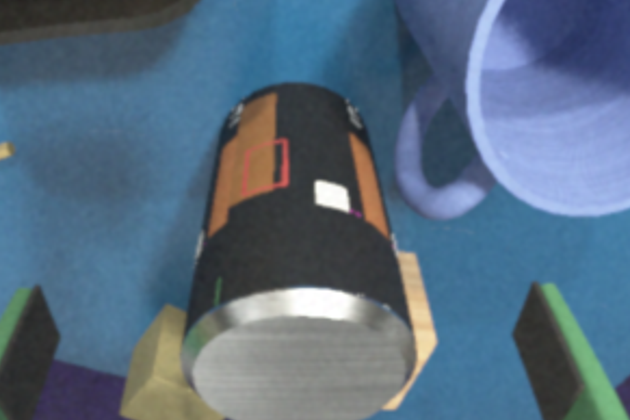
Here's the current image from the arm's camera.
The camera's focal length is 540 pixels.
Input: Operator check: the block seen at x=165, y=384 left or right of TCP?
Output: left
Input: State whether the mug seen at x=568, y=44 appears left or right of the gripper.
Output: right
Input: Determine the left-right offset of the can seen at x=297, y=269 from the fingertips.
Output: right by 3mm
